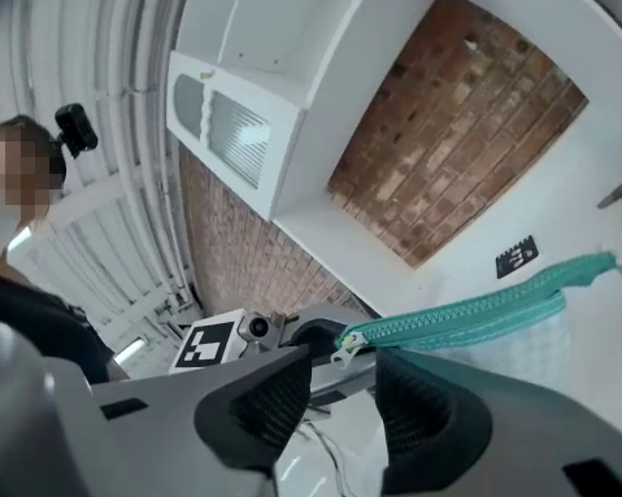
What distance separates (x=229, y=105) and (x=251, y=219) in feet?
2.548

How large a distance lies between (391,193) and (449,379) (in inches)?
25.06

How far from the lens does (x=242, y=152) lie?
0.478 meters

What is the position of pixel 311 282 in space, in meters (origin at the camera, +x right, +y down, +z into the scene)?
(-0.002, 0.192, 1.110)

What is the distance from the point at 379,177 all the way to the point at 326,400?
0.632m

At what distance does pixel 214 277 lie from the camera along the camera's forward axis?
7.132ft

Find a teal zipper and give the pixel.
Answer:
(487, 309)

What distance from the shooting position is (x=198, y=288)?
123.47 inches

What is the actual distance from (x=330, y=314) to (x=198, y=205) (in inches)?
68.25

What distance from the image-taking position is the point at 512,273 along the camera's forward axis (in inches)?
10.34

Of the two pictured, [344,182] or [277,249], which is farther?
[277,249]

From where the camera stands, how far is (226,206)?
127.2 centimetres

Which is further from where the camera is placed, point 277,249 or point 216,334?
point 277,249

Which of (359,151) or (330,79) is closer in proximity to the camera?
(330,79)

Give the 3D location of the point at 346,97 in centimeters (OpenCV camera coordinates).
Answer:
(6.5, -33.0, 36.4)

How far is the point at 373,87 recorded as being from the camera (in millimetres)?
397

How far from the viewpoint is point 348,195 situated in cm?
70.8

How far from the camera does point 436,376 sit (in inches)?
2.27
